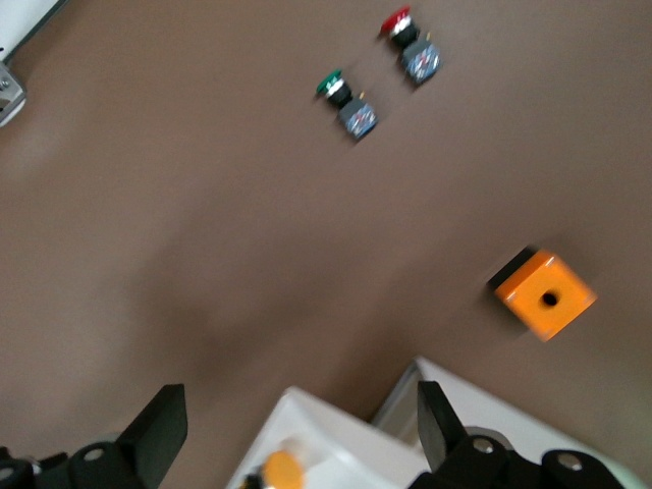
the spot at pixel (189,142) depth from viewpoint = 19.9 inches.
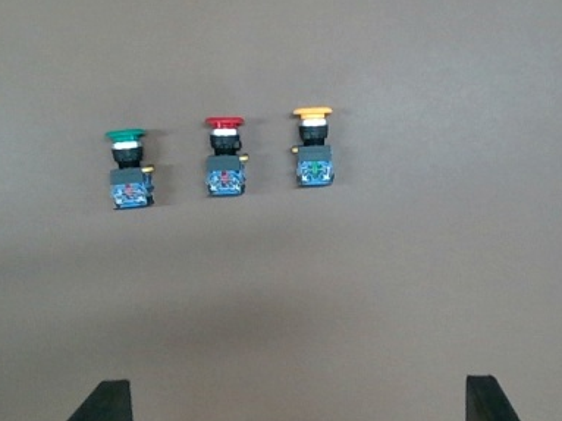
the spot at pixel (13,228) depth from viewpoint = 24.4 inches.
